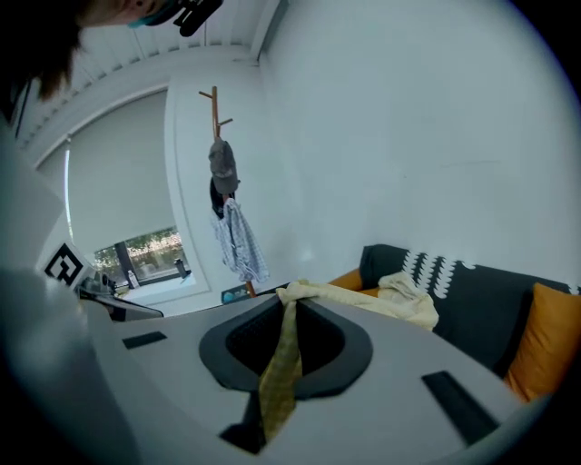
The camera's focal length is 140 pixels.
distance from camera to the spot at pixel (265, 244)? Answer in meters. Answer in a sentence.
The spot at pixel (265, 244) is at a depth of 1.232 meters.
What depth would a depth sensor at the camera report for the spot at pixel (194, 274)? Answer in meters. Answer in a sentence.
In this image, the depth of the spot at pixel (194, 274) is roughly 1.042 meters.
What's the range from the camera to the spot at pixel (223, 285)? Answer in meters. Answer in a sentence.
The camera depth at the spot at pixel (223, 285) is 1.141 meters.
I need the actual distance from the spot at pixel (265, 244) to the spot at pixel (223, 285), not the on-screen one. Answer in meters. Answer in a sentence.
The estimated distance from the spot at pixel (223, 285) to the spot at pixel (265, 244) is 0.551 meters.
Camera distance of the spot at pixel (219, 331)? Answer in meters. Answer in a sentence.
In this image, the depth of the spot at pixel (219, 331) is roughly 0.054 meters.
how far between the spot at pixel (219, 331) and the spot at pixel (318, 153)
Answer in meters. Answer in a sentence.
The estimated distance from the spot at pixel (318, 153) to the spot at pixel (219, 331) is 0.898 meters.
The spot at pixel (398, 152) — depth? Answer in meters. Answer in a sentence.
Looking through the camera, the spot at pixel (398, 152) is about 0.381 meters away.
